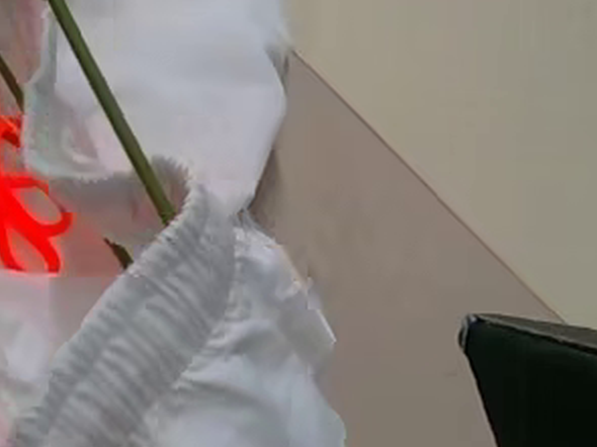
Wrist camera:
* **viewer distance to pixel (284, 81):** 43.2 cm
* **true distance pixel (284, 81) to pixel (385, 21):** 10.6 cm
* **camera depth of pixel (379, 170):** 41.3 cm
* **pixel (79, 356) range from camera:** 12.6 cm
